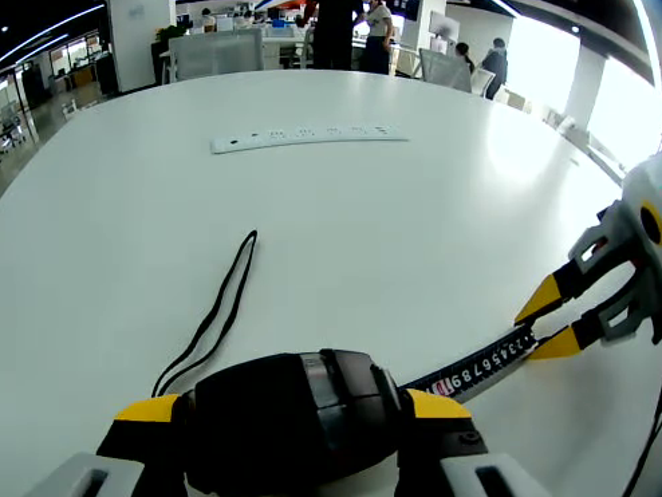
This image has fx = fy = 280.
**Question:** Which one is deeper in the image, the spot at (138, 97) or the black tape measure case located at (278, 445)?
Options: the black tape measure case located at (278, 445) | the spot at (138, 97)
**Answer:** the spot at (138, 97)

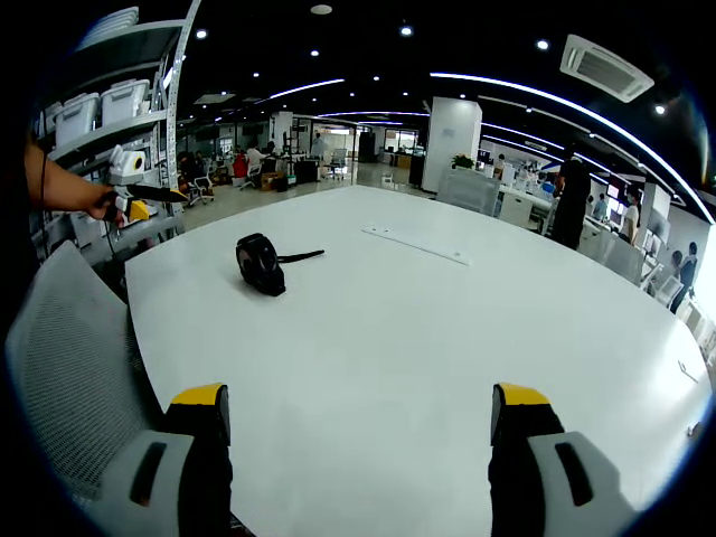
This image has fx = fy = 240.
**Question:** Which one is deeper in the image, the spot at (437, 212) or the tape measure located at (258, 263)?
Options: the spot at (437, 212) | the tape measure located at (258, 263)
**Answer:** the spot at (437, 212)

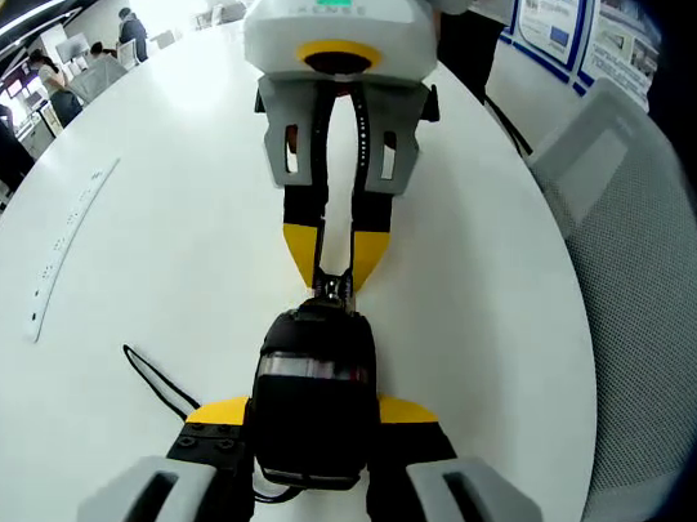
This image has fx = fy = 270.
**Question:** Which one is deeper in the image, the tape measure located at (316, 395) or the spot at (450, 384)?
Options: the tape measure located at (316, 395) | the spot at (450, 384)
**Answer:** the spot at (450, 384)

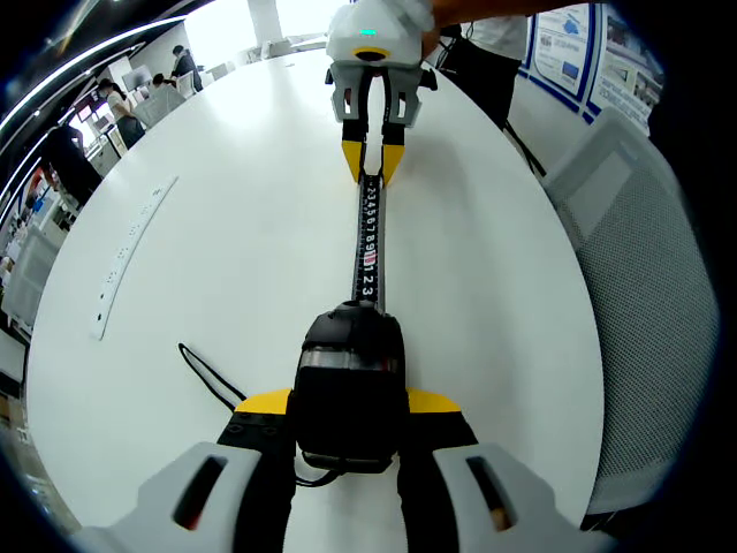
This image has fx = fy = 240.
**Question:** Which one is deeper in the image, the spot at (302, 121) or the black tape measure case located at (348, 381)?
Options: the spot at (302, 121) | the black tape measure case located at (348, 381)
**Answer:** the spot at (302, 121)

